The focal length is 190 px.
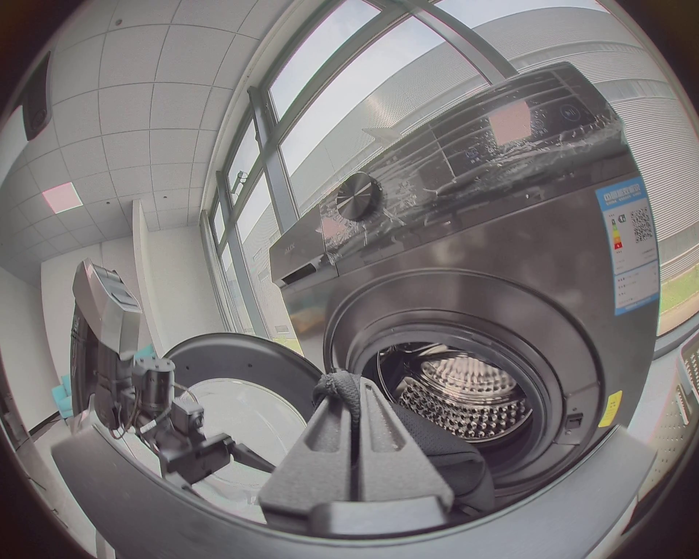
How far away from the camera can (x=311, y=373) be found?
33.5cm

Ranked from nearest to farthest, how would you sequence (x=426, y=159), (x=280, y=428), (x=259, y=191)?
(x=426, y=159) < (x=280, y=428) < (x=259, y=191)

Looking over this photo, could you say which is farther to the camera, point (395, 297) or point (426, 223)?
point (395, 297)

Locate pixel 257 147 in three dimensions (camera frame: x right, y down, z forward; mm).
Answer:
(-966, -1382, 1609)

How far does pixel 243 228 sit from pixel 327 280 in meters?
2.496

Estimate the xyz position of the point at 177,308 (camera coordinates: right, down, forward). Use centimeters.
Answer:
(-317.5, 53.1, 270.4)

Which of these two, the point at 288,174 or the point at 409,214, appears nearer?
the point at 409,214

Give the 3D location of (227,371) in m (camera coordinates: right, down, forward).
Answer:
(-0.228, 0.172, 0.292)

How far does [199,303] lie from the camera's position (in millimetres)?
2990

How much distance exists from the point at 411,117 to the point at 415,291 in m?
0.968

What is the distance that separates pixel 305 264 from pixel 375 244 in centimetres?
14.2

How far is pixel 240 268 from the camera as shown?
2.424 metres

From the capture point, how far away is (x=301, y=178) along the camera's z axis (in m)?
1.331

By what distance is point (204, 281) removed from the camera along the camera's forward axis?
314.1cm

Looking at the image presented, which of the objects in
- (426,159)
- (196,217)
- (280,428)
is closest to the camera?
(426,159)

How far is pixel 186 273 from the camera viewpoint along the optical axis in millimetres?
2940

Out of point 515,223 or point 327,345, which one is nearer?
point 515,223

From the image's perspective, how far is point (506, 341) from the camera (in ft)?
0.521

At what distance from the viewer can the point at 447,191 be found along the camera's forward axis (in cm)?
15.3

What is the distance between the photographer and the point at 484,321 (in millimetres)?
172

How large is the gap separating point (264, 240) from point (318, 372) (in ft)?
6.193

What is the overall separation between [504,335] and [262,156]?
6.092 ft

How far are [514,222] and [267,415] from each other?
0.454m
